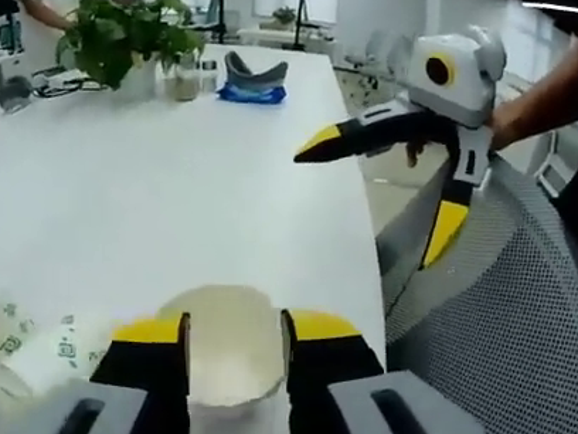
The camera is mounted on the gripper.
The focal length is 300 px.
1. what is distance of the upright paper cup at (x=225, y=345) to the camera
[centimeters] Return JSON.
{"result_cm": 14.4}
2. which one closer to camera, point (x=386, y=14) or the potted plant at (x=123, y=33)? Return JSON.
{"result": "potted plant at (x=123, y=33)"}
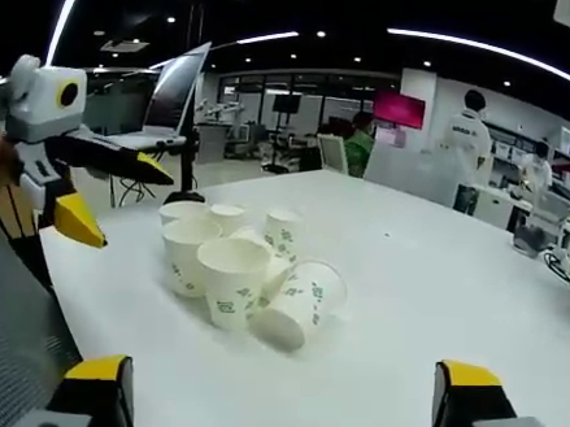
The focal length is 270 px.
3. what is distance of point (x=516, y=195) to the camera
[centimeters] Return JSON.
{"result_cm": 228.2}
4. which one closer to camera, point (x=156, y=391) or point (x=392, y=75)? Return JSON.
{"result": "point (x=156, y=391)"}
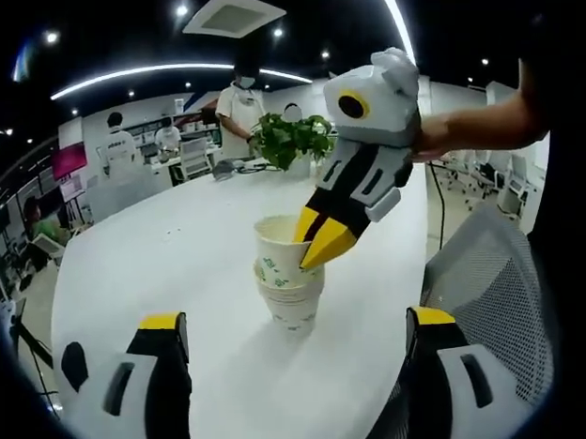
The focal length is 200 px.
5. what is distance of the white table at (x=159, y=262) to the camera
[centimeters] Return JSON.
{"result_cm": 38.6}
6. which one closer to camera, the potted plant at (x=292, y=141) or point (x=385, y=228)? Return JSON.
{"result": "point (x=385, y=228)"}
